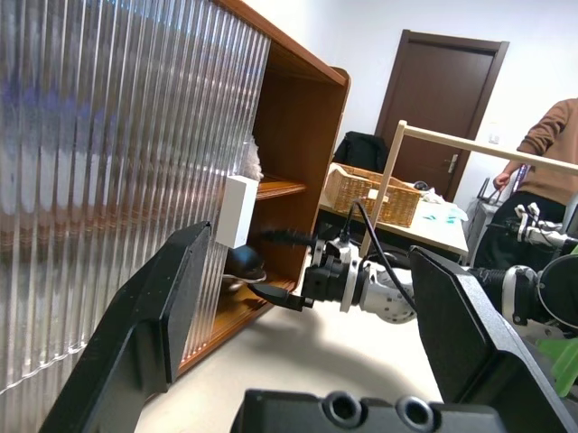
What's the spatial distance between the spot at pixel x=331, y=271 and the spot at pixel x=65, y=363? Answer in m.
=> 0.28
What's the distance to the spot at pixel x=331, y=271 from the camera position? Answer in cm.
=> 41
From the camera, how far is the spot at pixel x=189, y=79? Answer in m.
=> 0.21
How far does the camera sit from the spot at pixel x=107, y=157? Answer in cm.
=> 18
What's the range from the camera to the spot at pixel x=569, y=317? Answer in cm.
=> 32
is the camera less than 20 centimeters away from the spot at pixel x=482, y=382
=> yes
